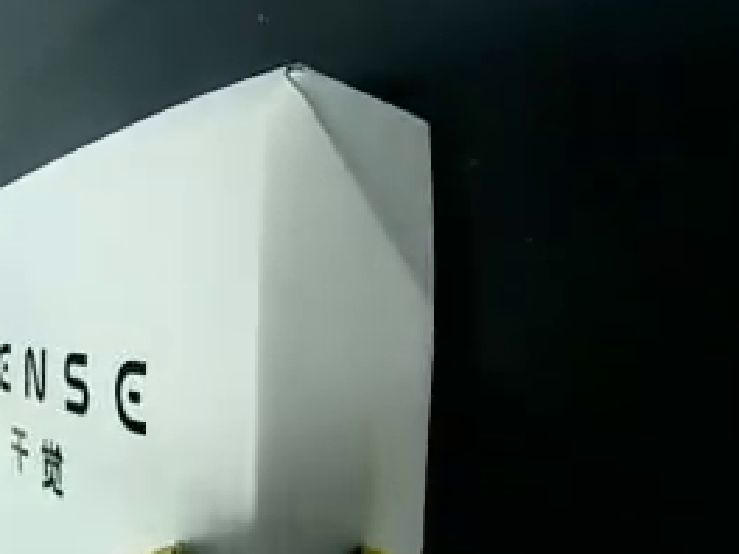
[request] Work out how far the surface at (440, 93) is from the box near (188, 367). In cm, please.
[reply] They're about 8 cm apart.
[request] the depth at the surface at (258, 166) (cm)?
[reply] It's about 9 cm away.
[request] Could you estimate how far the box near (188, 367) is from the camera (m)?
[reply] The camera is 0.10 m from the box near (188, 367).
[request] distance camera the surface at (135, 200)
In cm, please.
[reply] 11 cm or so.
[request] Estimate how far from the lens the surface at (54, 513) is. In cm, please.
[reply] It's 13 cm away.
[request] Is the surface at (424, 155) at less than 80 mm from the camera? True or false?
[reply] False.
